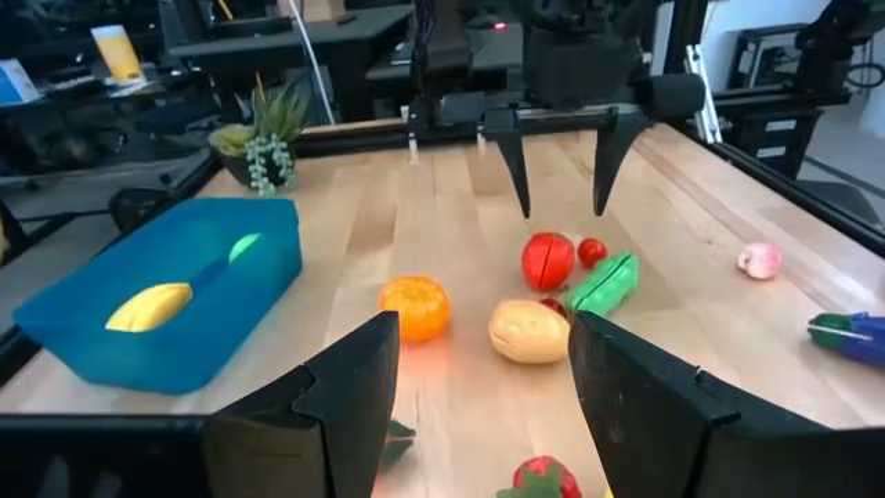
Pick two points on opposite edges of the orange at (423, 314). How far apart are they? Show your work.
True span ~ 5.2 cm
Edge pixels: (396, 278), (438, 335)
Span in pixels = sqrt((438 - 396)**2 + (335 - 278)**2) = 71 px
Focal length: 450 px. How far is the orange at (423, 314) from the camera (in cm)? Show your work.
Depth = focal length * true span / span in pixels = 450 * 5.2 / 71 = 33.0 cm
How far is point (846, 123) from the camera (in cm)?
275.1
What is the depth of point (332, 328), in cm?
35.9
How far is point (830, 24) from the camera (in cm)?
65.2
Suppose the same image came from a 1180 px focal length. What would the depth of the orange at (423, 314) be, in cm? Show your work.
Depth = focal length * true span / span in pixels = 1180 * 5.2 / 71 = 86.4 cm
